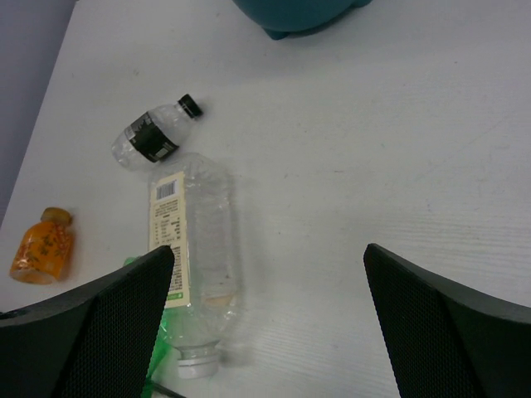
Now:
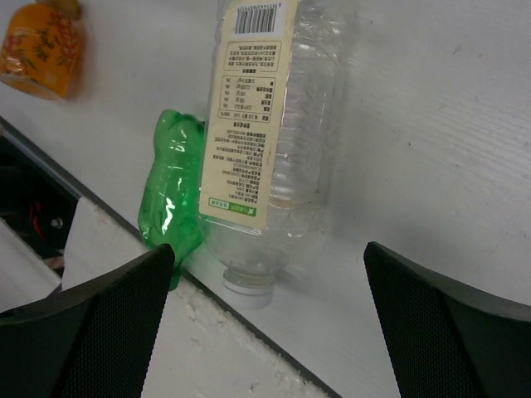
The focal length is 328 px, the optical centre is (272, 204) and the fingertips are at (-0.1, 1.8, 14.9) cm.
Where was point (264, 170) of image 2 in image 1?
[182, 267]
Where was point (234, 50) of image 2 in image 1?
[157, 208]
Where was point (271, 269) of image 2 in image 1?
[211, 340]
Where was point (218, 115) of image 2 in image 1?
[153, 245]
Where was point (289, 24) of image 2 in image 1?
[181, 187]
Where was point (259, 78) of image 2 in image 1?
[171, 218]
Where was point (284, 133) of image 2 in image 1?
[190, 243]
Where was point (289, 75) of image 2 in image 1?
[186, 211]
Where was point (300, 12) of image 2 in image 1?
[186, 180]
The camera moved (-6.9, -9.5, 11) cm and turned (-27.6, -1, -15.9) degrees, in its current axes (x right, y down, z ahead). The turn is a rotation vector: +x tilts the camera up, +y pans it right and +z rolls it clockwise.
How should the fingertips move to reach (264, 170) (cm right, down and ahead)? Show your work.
In image 1: (182, 267)
Lens distortion: small
With the camera's turn undone = (182, 267) rotated by (27.6, 1, 15.9) degrees = (193, 79)
Disparity in y = 79 - 170 = -91 px
Pixels from centre = 79 - 204 = -125 px
Depth = (focal length * move down - pixels from centre * move ahead) / disparity = (328 * (-9.5) - (-125) * 11) / (-91) = (-3116 - (-1375)) / (-91) = -1741 / (-91) = 19.1 cm
Right of the camera = (x - centre x) * depth / focal length = (264 - 272) * 19.1 / 328 = -0.5 cm
Down from the camera = (y - centre y) * depth / focal length = (170 - 204) * 19.1 / 328 = -2.0 cm
From the fingertips = (right, down, depth) - fingertips = (-0.5, -2.0, 19.1) - (-0.1, 1.8, 14.9) = (-0.4, -3.8, 4.2) cm
Would the fingertips close on that exact spot? no
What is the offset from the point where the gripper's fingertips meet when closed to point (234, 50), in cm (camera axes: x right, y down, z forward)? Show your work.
In image 1: (157, 208)
Lens distortion: small
With the camera's turn undone = (157, 208) rotated by (27.6, 1, 15.9) degrees = (175, 2)
Disparity in x = 175 - 234 = -59 px
Pixels from centre = 175 - 272 = -97 px
Depth = (focal length * move right - pixels from centre * move ahead) / disparity = (328 * (-6.9) - (-97) * 11) / (-59) = (-2263.2 - (-1067)) / (-59) = -1196.2 / (-59) = 20.3 cm
Right of the camera = (x - centre x) * depth / focal length = (234 - 272) * 20.3 / 328 = -2.4 cm
Down from the camera = (y - centre y) * depth / focal length = (50 - 204) * 20.3 / 328 = -9.5 cm
From the fingertips = (right, down, depth) - fingertips = (-2.4, -9.5, 20.3) - (-0.1, 1.8, 14.9) = (-2.3, -11.3, 5.4) cm
Would the fingertips close on that exact spot? no
